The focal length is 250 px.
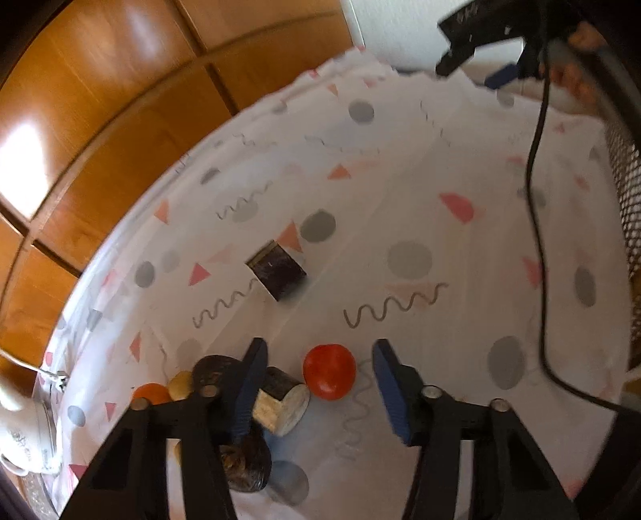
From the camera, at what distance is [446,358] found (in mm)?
120

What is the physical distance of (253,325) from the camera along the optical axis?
6.65 inches

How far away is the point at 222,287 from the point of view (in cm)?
19.5

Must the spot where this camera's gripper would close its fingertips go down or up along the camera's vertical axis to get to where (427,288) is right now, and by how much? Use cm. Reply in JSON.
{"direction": "up", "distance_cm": 2.9}

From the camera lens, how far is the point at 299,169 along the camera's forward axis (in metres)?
0.24

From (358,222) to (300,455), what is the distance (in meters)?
0.17

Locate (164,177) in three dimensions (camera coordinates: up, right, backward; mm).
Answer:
(158, -240, -306)

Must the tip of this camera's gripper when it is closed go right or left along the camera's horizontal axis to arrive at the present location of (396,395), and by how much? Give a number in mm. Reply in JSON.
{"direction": "right", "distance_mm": 27}

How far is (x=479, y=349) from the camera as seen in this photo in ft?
0.37

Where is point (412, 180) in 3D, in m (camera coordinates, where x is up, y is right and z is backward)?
(0.087, 0.082, -0.193)

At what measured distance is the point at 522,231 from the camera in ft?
0.45

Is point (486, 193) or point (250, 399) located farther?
point (486, 193)

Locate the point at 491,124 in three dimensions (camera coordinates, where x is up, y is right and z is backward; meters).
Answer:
(0.197, 0.221, -0.209)

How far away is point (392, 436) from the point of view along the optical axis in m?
0.11

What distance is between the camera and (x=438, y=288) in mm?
143

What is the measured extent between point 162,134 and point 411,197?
1.198 ft

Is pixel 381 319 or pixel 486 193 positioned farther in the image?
pixel 486 193

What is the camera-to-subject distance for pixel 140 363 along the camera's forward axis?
18.0cm

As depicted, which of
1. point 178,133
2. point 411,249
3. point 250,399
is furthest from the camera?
point 178,133

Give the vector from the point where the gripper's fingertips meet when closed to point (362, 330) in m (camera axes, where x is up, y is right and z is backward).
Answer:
(0.003, 0.027, -0.015)

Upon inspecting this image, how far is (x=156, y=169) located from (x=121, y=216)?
0.304 ft

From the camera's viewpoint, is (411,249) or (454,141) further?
(454,141)

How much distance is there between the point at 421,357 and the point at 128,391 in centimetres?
25.4

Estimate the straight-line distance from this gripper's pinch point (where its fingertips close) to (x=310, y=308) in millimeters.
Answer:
36

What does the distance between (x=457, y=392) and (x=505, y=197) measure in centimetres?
16.6

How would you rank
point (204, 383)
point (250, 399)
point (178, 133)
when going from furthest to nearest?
point (178, 133)
point (204, 383)
point (250, 399)

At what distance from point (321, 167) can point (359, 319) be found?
165mm
